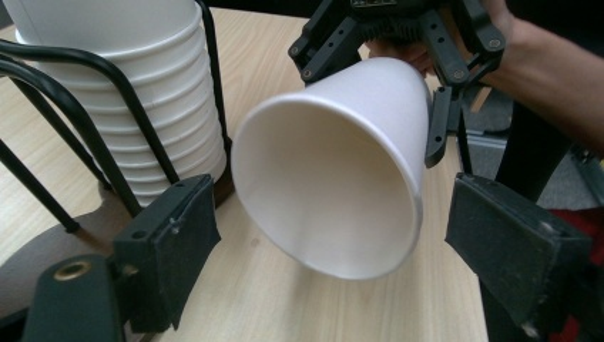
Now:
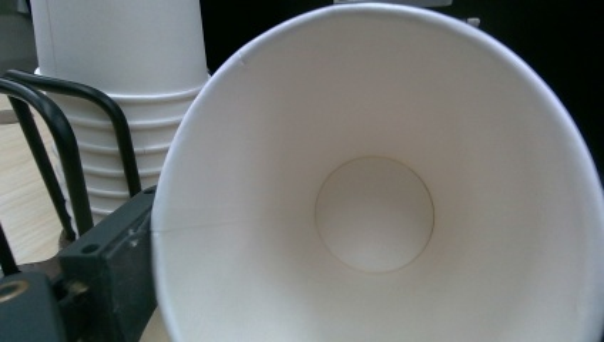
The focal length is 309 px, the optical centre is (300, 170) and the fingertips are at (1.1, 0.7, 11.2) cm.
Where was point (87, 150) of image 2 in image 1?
[97, 112]
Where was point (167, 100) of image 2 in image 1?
[162, 48]
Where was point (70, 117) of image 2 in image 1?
[70, 84]
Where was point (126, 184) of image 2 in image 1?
[144, 139]
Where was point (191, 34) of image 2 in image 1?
out of view
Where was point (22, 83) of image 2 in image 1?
[11, 59]
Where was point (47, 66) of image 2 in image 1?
[28, 33]
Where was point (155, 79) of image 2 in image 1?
[144, 29]
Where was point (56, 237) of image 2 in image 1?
[94, 187]
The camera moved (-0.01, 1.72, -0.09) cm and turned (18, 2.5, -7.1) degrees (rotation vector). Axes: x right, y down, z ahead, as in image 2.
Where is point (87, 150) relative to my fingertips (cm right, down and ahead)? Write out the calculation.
Same point in image 1: (97, 112)
Lens distortion: small
Corrected for the turn = (97, 112) rotated by (-18, -2.5, 7.1) degrees = (85, 184)
Shift in y = 184 - 150 = 34 px
Pixels from centre = 184 - 170 = 14 px
Depth = (focal length * move down - pixels from centre * move ahead) / shift = (309 * 1.72 - 14 * (-0.09)) / 34 = (531.48 - (-1.26)) / 34 = 532.74 / 34 = 15.7 cm
Right of the camera = (x - centre x) * depth / focal length = (87 - 300) * 15.7 / 309 = -10.8 cm
Down from the camera = (y - centre y) * depth / focal length = (150 - 170) * 15.7 / 309 = -1.0 cm
Offset = (right, down, depth) - fingertips = (-10.8, -1.0, 15.7) - (1.1, 0.7, 11.2) = (-11.9, -1.7, 4.5) cm
Would the fingertips close on that exact spot? no
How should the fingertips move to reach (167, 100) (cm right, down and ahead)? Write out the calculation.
Same point in image 1: (162, 48)
Lens distortion: small
Corrected for the turn = (162, 48) rotated by (-18, -2.5, 7.1) degrees = (166, 134)
Shift in y = 134 - 100 = 34 px
Pixels from centre = 134 - 170 = -36 px
Depth = (focal length * move down - pixels from centre * move ahead) / shift = (309 * 1.72 - (-36) * (-0.09)) / 34 = (531.48 - 3.24) / 34 = 528.24 / 34 = 15.5 cm
Right of the camera = (x - centre x) * depth / focal length = (167 - 300) * 15.5 / 309 = -6.7 cm
Down from the camera = (y - centre y) * depth / focal length = (100 - 170) * 15.5 / 309 = -3.5 cm
Offset = (right, down, depth) - fingertips = (-6.7, -3.5, 15.5) - (1.1, 0.7, 11.2) = (-7.8, -4.2, 4.3) cm
Would the fingertips close on that exact spot? no
